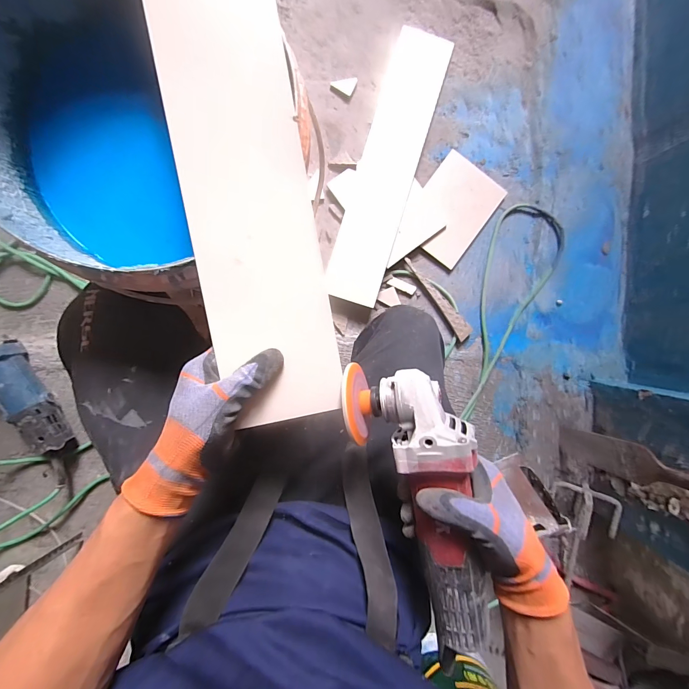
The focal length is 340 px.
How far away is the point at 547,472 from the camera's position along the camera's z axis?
28.08 inches

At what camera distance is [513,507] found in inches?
11.38

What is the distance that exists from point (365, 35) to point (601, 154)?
1.721 ft

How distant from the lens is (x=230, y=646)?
9.87 inches

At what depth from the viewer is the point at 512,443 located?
704 millimetres

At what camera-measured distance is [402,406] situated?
0.950ft

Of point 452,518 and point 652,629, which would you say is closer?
point 452,518

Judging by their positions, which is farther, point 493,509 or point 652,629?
point 652,629

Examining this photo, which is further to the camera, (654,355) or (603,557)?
(603,557)

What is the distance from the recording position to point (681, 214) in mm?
596

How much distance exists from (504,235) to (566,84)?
0.32m

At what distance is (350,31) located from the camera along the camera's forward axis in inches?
25.04

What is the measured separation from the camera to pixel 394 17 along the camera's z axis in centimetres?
64.3

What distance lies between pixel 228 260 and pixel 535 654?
1.378ft

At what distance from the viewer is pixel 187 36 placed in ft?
0.92

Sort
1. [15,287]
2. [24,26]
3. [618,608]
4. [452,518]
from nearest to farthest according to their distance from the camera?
1. [452,518]
2. [24,26]
3. [15,287]
4. [618,608]

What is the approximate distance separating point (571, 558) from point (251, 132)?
92.1 centimetres

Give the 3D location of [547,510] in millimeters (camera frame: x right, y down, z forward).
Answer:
(356, 292, 592)

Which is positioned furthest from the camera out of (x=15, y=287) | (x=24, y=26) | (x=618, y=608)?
(x=618, y=608)

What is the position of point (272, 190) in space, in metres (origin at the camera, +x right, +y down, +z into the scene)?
(-0.064, -0.137, 0.299)

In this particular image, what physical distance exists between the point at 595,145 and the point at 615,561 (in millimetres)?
858

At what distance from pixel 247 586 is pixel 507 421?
58.9cm

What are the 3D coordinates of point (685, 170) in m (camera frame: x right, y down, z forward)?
(0.594, -0.303, 0.588)
